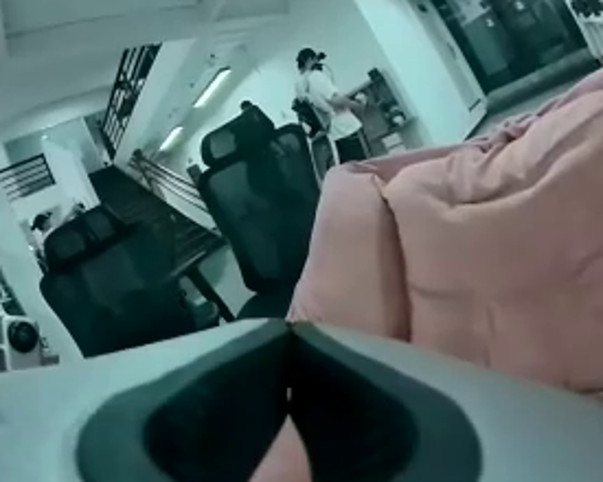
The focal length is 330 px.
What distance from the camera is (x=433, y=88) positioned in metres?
3.625

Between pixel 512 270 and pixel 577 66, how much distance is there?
17.855ft

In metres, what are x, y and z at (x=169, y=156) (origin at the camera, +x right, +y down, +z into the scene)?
(-2.250, -1.375, 5.277)

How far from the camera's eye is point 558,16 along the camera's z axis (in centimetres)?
338.8

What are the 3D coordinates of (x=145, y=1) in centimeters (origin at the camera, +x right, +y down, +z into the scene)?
(-150.9, -221.7, 243.2)

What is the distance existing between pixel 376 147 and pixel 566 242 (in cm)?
333.6

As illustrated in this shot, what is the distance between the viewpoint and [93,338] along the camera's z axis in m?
1.199

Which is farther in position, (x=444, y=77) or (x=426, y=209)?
(x=444, y=77)

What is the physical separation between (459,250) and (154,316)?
1.211m

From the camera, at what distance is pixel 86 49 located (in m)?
2.324

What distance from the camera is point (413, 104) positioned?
3.299 meters

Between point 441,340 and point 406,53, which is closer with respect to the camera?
point 441,340

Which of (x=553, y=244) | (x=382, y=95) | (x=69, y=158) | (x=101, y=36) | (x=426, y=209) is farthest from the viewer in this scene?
(x=69, y=158)

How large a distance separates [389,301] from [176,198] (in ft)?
18.370

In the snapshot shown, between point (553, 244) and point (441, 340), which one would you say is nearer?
point (553, 244)

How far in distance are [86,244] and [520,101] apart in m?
5.250

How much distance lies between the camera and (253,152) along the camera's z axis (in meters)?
1.363

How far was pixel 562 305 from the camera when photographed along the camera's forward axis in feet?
1.116

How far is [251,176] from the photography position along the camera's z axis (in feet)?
4.517

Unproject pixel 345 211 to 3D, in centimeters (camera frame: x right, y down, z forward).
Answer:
(7.4, -4.9, 55.9)

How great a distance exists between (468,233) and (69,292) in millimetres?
1415

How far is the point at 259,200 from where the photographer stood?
1376mm

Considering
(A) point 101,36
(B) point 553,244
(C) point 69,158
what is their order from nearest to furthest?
1. (B) point 553,244
2. (A) point 101,36
3. (C) point 69,158
